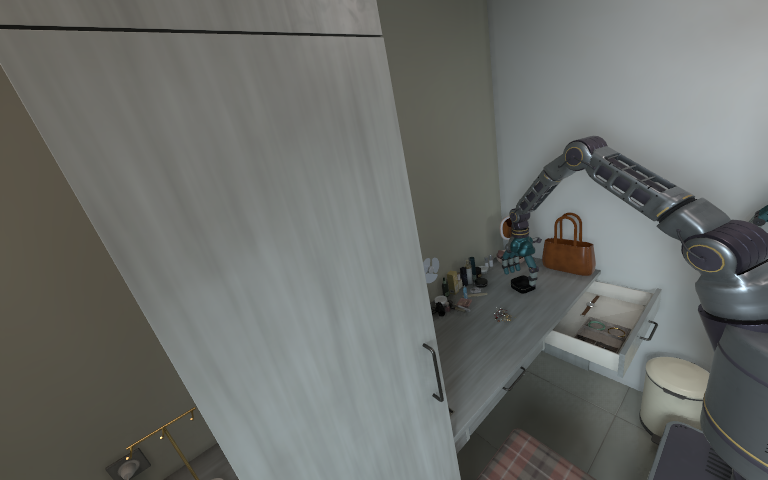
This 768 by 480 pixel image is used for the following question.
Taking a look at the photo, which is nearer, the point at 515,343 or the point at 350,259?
the point at 350,259

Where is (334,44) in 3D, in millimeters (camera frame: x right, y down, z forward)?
(-86, -340, 498)

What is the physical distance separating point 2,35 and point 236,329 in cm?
42.1

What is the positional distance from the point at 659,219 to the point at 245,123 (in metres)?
1.136

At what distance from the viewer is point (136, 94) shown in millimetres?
355

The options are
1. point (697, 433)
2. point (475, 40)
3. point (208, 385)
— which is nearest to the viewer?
point (208, 385)

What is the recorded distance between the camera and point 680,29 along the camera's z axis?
1109 millimetres

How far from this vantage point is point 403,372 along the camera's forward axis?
733 mm

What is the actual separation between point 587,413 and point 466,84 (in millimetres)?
2005

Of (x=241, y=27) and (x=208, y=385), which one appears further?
(x=208, y=385)

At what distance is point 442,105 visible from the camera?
150.4 cm

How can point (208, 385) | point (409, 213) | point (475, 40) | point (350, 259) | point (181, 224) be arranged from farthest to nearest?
point (475, 40) > point (409, 213) > point (350, 259) > point (208, 385) > point (181, 224)

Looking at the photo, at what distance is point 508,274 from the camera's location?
1797mm

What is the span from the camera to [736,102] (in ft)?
3.508

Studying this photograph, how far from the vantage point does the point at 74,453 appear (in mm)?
820

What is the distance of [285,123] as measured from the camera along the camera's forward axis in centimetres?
46.8

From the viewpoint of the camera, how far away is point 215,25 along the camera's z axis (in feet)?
1.294

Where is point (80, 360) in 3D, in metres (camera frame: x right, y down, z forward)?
(-0.846, 0.336, 0.798)

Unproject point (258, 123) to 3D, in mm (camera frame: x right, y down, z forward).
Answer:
(-194, -180, 443)

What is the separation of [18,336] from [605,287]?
7.680 ft

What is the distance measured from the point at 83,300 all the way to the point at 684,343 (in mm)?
2479

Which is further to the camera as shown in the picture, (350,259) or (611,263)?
(611,263)

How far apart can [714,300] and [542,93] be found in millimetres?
1225
